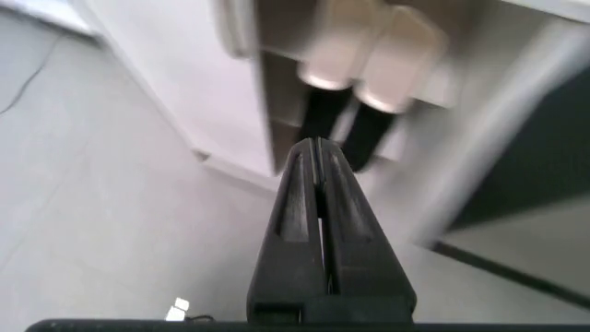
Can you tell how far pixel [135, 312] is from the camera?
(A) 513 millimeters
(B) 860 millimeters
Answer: (B)
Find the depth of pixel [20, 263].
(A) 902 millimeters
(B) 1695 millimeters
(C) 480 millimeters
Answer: (A)
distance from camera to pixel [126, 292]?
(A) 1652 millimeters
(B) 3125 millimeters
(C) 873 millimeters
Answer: (C)
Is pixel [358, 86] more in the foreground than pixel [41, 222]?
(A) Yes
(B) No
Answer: (A)
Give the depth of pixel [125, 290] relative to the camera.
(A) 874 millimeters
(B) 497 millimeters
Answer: (A)
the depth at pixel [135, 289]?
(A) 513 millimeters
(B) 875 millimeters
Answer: (B)
